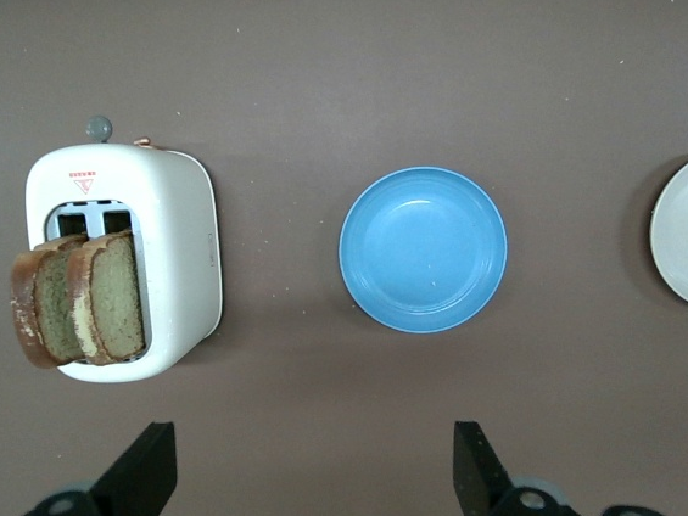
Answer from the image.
estimated 3D distance, the blue plate @ (423, 248) to the spot at (264, 167):
216 mm
camera range to the spot at (329, 191):
574 mm
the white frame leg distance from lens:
not in this picture
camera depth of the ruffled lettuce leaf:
not visible
direct distance the spot at (385, 46)–the spot at (306, 494):
577 mm
depth to the white toaster:
451 mm
